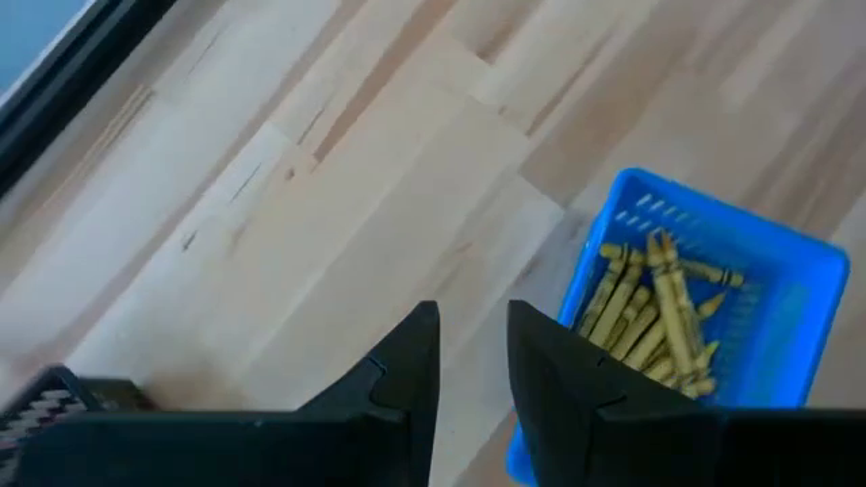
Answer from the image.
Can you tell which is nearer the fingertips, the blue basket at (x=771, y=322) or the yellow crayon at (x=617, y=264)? yellow crayon
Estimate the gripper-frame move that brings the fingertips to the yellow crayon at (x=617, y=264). right: 91 mm, down: 37 mm and forward: 131 mm
